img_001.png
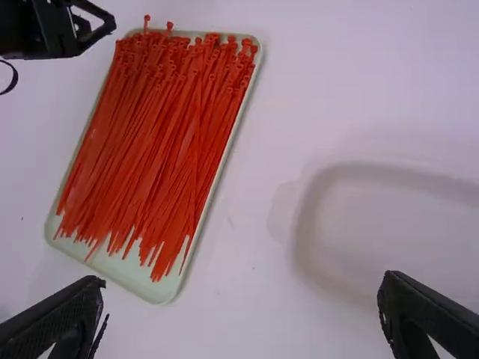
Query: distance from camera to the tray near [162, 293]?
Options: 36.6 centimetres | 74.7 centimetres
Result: 36.6 centimetres
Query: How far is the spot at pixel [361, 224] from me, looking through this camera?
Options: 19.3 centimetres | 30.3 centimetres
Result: 30.3 centimetres
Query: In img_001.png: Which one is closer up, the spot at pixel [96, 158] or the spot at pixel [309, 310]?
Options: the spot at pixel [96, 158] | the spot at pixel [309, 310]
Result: the spot at pixel [309, 310]
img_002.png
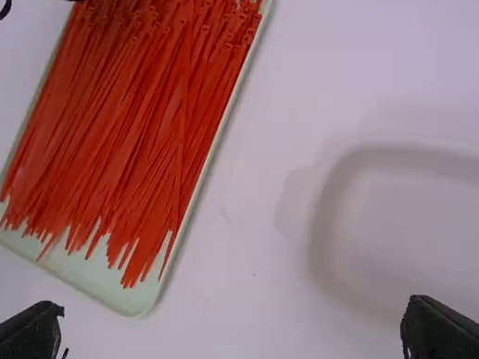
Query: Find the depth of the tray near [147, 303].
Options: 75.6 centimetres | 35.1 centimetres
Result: 35.1 centimetres
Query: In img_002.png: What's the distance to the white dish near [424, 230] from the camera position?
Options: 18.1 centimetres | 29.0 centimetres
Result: 29.0 centimetres
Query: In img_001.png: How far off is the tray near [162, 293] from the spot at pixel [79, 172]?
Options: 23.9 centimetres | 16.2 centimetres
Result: 23.9 centimetres
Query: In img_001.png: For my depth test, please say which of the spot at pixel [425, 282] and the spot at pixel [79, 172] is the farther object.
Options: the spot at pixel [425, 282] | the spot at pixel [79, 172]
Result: the spot at pixel [79, 172]
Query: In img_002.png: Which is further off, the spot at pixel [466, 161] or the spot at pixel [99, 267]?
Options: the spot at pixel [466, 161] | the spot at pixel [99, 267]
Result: the spot at pixel [99, 267]
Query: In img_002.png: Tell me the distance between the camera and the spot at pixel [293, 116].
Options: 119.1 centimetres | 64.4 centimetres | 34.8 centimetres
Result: 34.8 centimetres
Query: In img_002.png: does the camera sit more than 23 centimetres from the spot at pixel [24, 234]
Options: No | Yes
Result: Yes
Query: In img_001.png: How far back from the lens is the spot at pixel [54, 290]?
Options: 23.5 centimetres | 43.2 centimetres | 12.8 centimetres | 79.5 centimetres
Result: 43.2 centimetres
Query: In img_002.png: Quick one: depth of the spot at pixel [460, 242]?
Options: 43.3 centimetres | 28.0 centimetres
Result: 28.0 centimetres
